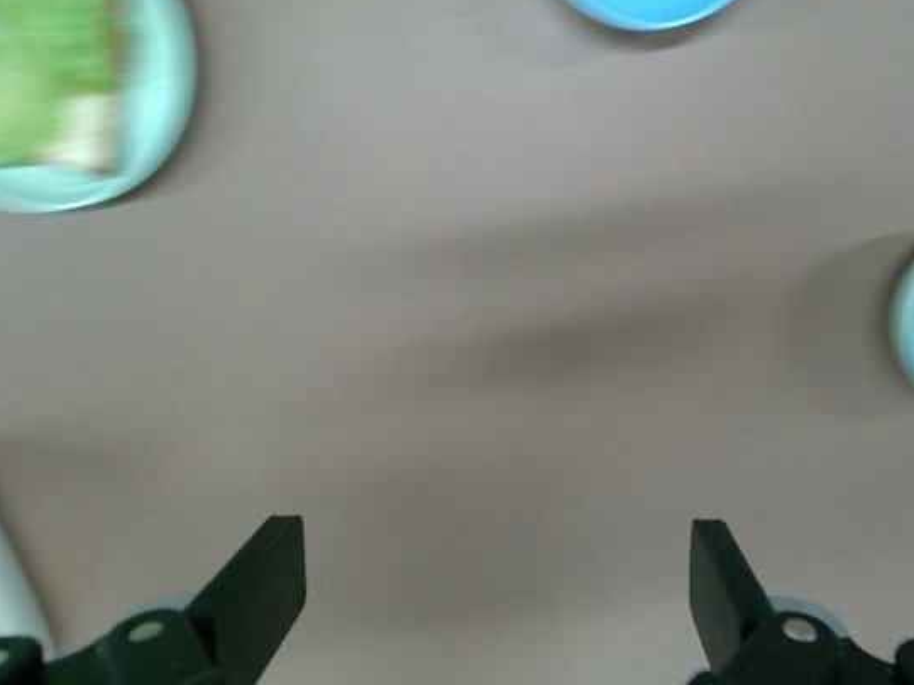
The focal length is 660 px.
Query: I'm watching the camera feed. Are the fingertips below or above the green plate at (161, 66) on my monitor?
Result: below
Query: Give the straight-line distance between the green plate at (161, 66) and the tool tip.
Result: 39.9 cm
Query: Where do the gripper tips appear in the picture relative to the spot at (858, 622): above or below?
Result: above
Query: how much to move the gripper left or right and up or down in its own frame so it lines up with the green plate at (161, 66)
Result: left by 23.4 cm, then up by 18.0 cm
